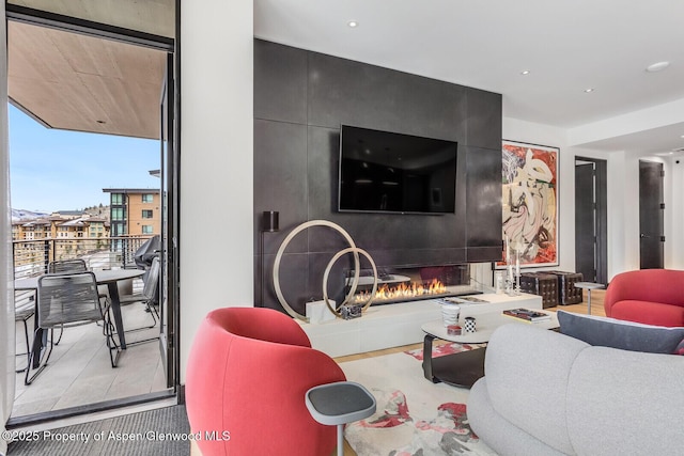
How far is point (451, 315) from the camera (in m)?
2.75
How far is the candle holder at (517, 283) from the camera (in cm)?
462.9
